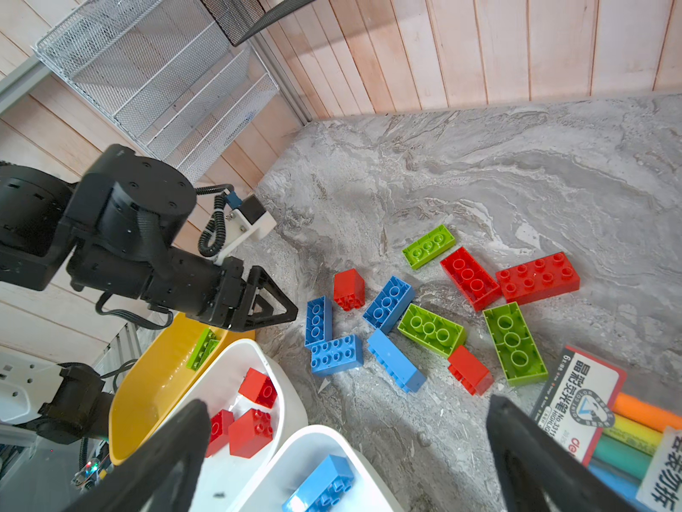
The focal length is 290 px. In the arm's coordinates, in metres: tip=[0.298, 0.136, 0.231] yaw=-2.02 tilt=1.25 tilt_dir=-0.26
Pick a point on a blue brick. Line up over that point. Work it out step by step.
Blue brick: pixel (406, 374)
Going straight down, the gripper lands at: (473, 480)
Offset right in the image ~ -0.036 m
Offset up in the image ~ 0.078 m
Image right, in the arm's axes = (cos(yaw), sin(yaw)) = (cos(-2.02), sin(-2.02)) = (-0.434, -0.901)
Image up, in the arm's axes = (-sin(yaw), cos(yaw)) = (0.901, -0.434)
Move = offset right * image right + offset up * image up = -0.036 * (-0.434, -0.901) + 0.078 * (0.901, -0.434) = (0.086, -0.001) m
Target = tip + move = (0.298, 0.136) + (0.086, -0.001) = (0.384, 0.135) m
Length of the move = sqrt(0.086**2 + (-0.001)**2) = 0.086 m
Lined up before moving (within 0.02 m)? 0.086 >= 0.02, so no
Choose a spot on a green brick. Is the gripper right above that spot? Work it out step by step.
Green brick: pixel (522, 363)
Going straight down, the gripper lands at: (473, 480)
Offset right in the image ~ 0.067 m
Offset up in the image ~ 0.073 m
Image right, in the arm's axes = (cos(yaw), sin(yaw)) = (cos(-2.02), sin(-2.02)) = (-0.434, -0.901)
Image up, in the arm's axes = (-sin(yaw), cos(yaw)) = (0.901, -0.434)
Move = offset right * image right + offset up * image up = 0.067 * (-0.434, -0.901) + 0.073 * (0.901, -0.434) = (0.037, -0.092) m
Target = tip + move = (0.298, 0.136) + (0.037, -0.092) = (0.335, 0.044) m
Length of the move = sqrt(0.037**2 + (-0.092)**2) = 0.099 m
Lined up (within 0.02 m)? 0.099 >= 0.02, so no
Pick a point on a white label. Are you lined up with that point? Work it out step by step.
White label: pixel (667, 493)
Going straight down, the gripper lands at: (473, 480)
Offset right in the image ~ 0.115 m
Offset up in the image ~ -0.012 m
Image right, in the arm's axes = (cos(yaw), sin(yaw)) = (cos(-2.02), sin(-2.02)) = (-0.434, -0.901)
Image up, in the arm's axes = (-sin(yaw), cos(yaw)) = (0.901, -0.434)
Move = offset right * image right + offset up * image up = 0.115 * (-0.434, -0.901) + (-0.012) * (0.901, -0.434) = (-0.061, -0.098) m
Target = tip + move = (0.298, 0.136) + (-0.061, -0.098) = (0.237, 0.038) m
Length of the move = sqrt((-0.061)**2 + (-0.098)**2) = 0.115 m
Lined up (within 0.02 m)? 0.115 >= 0.02, so no
